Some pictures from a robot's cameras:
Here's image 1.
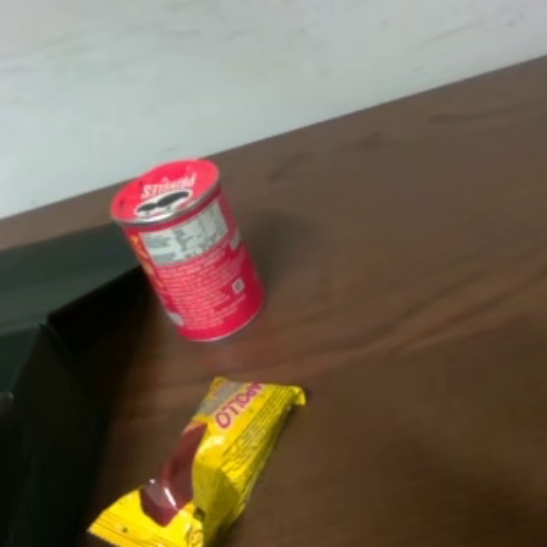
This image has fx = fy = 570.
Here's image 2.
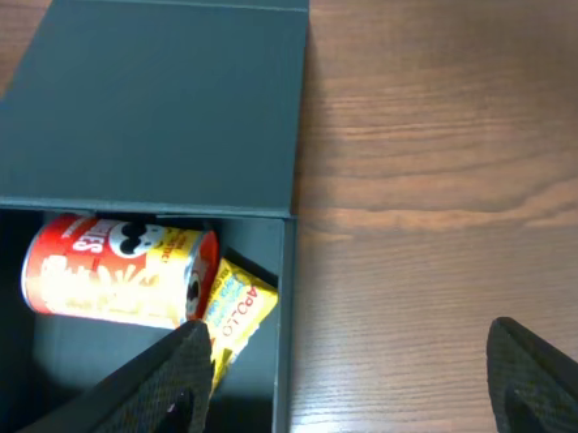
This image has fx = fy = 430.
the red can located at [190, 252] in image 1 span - 11.9 cm.
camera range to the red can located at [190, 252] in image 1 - 34.4 cm.
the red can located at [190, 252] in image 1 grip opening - 6.2 cm.
